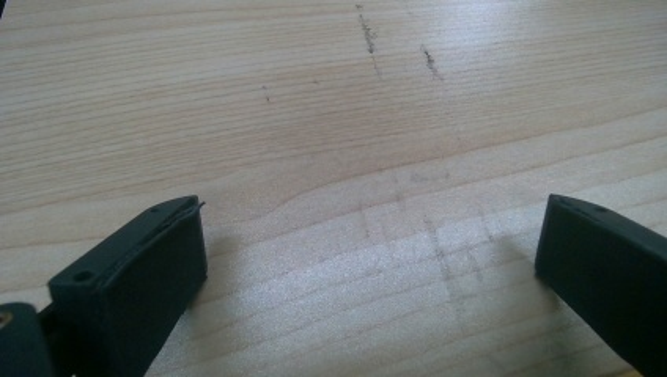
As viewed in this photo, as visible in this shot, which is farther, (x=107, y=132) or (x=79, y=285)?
(x=107, y=132)

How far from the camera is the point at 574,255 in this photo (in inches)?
3.02

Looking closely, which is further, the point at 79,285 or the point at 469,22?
the point at 469,22

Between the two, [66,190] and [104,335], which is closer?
[104,335]

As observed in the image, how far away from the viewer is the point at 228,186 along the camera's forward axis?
0.114 m

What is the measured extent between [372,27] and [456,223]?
89 mm

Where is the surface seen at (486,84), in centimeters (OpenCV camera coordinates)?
(5.9, -4.0, 13.0)

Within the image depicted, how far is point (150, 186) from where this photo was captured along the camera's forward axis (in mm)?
114

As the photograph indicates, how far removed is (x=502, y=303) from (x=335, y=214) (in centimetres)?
5.5

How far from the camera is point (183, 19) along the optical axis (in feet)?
0.478

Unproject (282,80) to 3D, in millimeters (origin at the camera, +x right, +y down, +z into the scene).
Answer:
(-20, -42, 132)

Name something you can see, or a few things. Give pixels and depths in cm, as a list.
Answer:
- table [315,95]: 12.9 cm

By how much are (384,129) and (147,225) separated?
8.2 cm

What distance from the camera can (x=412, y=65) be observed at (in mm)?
134

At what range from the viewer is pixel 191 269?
0.257ft

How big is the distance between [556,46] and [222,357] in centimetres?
16.6

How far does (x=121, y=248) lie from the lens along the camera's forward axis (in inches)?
2.40

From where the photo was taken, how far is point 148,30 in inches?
5.64
